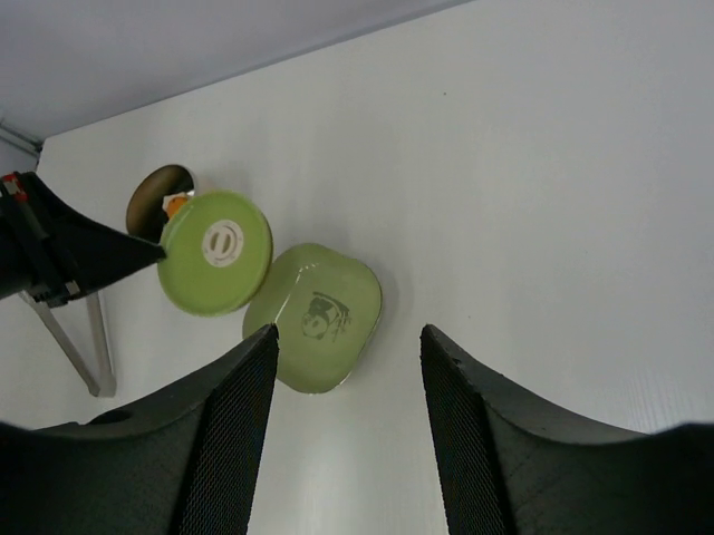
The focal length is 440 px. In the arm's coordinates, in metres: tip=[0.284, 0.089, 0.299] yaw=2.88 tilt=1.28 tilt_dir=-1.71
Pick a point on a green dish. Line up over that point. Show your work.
Green dish: at (320, 295)
Spot straight below the gripper: (471, 401)
Gap right in the picture: about -0.153 m
Gap up in the picture: about 0.118 m
Picture right, in the arm's axes = (cos(yaw), sin(yaw)) = (cos(2.88), sin(2.88)) = (-0.966, 0.259)
Picture up, in the arm's axes = (-sin(yaw), cos(yaw)) = (-0.259, -0.966)
Move = gap right * picture right + gap up * picture up = -0.153 * (-0.966, 0.259) + 0.118 * (-0.259, -0.966) = (0.117, -0.154) m
New position = tip + move = (0.284, 0.089) + (0.117, -0.154) = (0.401, -0.065) m
Distance to move = sqrt(0.117^2 + (-0.154)^2) = 0.193 m
Lined up to begin with (within 0.02 m)? 0.193 >= 0.02, so no
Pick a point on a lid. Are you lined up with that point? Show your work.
Lid: at (216, 240)
Spot straight below the gripper: (471, 401)
Gap right in the picture: about -0.189 m
Gap up in the picture: about 0.133 m
Picture right, in the arm's axes = (cos(yaw), sin(yaw)) = (cos(2.88), sin(2.88)) = (-0.966, 0.259)
Picture up, in the arm's axes = (-sin(yaw), cos(yaw)) = (-0.259, -0.966)
Move = gap right * picture right + gap up * picture up = -0.189 * (-0.966, 0.259) + 0.133 * (-0.259, -0.966) = (0.148, -0.177) m
New position = tip + move = (0.284, 0.089) + (0.148, -0.177) = (0.432, -0.088) m
Distance to move = sqrt(0.148^2 + (-0.177)^2) = 0.231 m
Lined up (within 0.02 m)? 0.231 >= 0.02, so no
